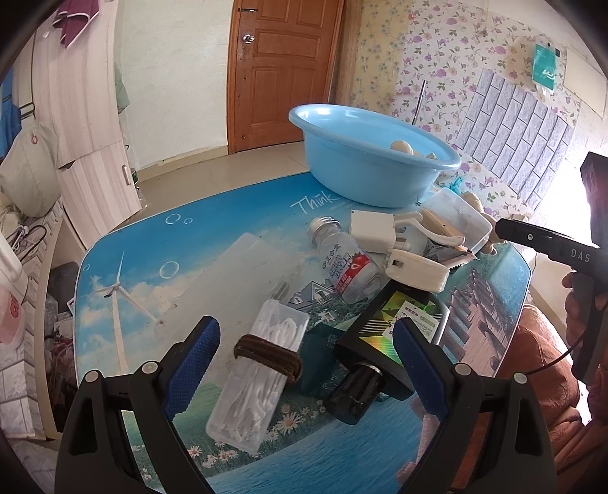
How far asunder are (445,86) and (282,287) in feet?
5.187

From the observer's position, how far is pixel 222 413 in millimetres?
82

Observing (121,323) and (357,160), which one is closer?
(121,323)

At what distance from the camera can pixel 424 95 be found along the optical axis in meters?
1.103

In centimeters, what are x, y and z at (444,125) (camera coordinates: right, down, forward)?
(86.8, -81.1, 110.7)

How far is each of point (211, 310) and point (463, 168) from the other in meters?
1.546

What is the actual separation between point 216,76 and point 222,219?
1.447 m

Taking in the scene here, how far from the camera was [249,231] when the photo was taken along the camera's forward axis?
9.41 inches

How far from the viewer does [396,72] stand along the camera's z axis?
3.818 feet

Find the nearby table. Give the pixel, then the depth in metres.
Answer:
[228,236], 0.231 metres

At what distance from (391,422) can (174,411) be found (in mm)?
135

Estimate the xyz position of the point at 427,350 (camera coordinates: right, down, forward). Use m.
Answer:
(0.048, 0.037, 0.077)

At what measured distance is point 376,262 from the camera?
0.688 ft

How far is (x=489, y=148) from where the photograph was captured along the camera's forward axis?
92.8 cm

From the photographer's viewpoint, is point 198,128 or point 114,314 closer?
point 114,314

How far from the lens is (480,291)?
208 mm

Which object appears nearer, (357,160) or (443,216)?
(357,160)

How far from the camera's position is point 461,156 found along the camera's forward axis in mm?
1107
